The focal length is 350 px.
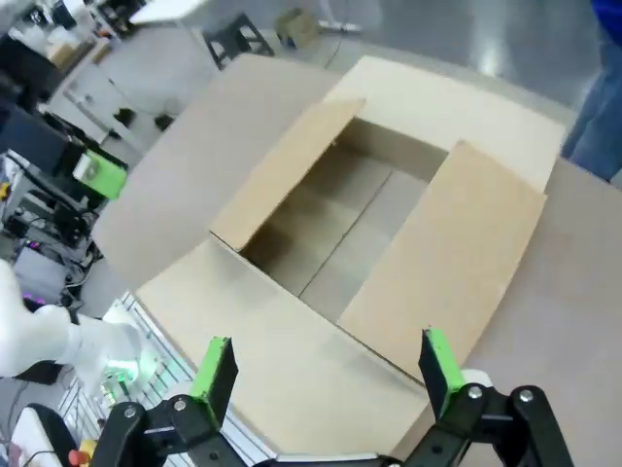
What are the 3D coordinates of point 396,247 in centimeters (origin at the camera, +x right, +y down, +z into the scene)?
(7.7, 0.6, 33.1)

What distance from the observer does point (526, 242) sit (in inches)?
12.51

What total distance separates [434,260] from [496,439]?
0.809 ft

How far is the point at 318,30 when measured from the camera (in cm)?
206.8

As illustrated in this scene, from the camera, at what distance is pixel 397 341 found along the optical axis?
30.7 centimetres

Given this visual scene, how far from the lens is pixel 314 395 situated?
31.2 cm

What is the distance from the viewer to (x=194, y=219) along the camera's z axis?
2.020ft

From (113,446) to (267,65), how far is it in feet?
2.688

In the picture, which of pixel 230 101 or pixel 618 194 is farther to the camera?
pixel 230 101

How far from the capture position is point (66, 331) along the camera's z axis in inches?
20.98

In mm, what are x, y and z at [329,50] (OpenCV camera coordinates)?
(90, -1204, 2007)

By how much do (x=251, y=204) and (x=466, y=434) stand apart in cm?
34.8

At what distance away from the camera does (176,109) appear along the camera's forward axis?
2.319 m

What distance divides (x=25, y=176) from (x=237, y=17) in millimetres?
1538

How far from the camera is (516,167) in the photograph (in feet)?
1.188

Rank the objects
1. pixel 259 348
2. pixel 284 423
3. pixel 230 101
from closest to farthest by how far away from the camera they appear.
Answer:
1. pixel 284 423
2. pixel 259 348
3. pixel 230 101

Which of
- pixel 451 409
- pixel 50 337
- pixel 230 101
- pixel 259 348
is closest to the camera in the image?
pixel 451 409

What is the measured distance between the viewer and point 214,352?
0.410 feet

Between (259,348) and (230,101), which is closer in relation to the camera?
(259,348)

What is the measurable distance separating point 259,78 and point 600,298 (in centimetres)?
76.6

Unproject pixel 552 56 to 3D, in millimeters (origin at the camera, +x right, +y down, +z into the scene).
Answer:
(1326, -1030, 1468)

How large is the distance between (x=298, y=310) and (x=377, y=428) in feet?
0.486

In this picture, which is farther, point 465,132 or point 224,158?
point 224,158
